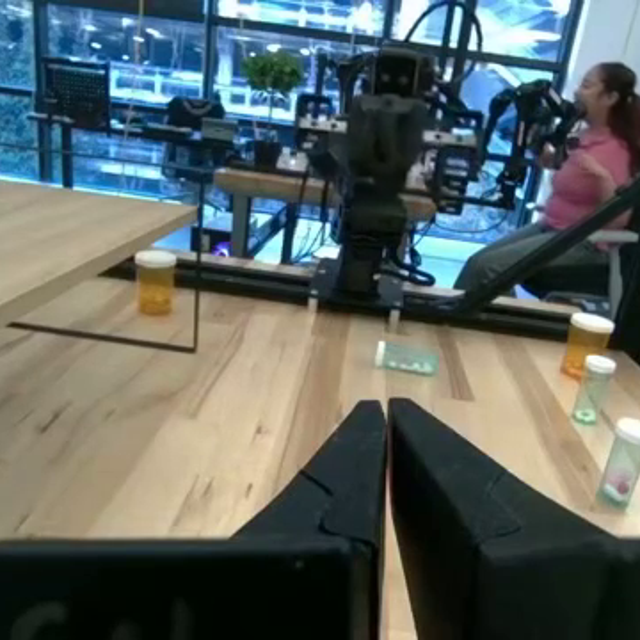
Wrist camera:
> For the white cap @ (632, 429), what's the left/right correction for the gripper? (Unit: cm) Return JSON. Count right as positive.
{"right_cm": 20.3}
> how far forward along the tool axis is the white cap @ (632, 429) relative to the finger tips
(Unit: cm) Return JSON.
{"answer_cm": 26.3}
